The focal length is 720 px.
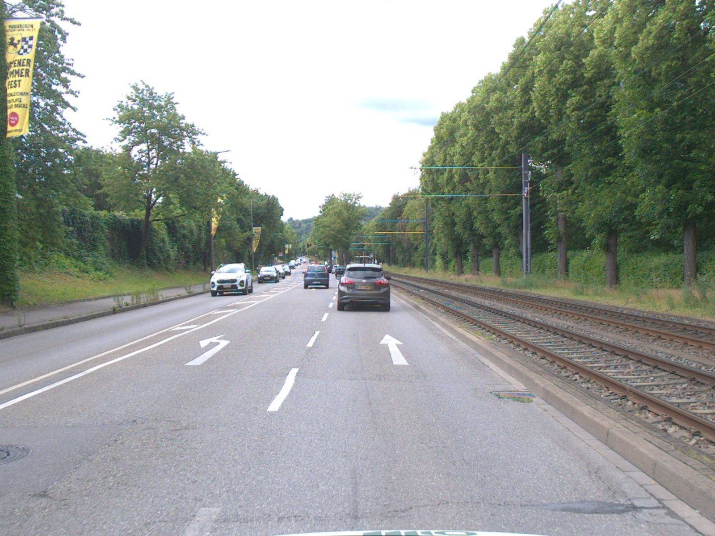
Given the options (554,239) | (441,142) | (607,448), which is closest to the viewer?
(607,448)

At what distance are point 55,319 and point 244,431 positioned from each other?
1556 centimetres

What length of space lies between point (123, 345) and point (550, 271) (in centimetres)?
3511

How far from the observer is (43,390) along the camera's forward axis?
901 cm

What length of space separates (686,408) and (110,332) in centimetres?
1352

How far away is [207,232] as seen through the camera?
213 feet

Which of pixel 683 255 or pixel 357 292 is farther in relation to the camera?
pixel 683 255

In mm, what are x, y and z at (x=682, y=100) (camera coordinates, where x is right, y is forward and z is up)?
(11991, 26226, 5901)

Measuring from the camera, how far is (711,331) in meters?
16.9

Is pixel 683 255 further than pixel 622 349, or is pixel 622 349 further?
pixel 683 255

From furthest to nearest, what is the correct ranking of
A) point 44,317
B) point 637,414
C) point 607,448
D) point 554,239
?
point 554,239 → point 44,317 → point 637,414 → point 607,448

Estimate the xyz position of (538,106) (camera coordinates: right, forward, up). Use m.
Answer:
(8.94, 35.24, 7.60)

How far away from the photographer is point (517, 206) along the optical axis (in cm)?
4960

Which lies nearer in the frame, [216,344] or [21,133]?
[216,344]

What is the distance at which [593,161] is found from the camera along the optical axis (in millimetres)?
33637

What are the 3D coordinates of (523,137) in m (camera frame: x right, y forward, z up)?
(9.82, 42.39, 7.36)

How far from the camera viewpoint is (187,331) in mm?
17186

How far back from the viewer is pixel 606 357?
13.3m

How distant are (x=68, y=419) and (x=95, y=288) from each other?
29176 millimetres

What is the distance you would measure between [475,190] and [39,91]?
38.6 meters

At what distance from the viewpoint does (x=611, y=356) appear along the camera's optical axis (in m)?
13.3

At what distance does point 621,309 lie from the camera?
24.5 metres

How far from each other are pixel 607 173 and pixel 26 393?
99.6ft
